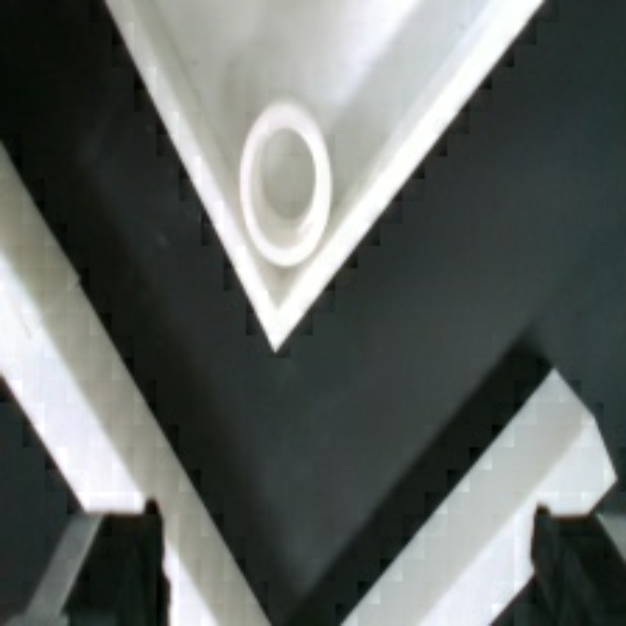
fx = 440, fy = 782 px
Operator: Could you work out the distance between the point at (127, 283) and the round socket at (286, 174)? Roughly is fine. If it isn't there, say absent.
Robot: 7 centimetres
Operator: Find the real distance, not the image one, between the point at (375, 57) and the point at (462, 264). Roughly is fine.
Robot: 6 centimetres
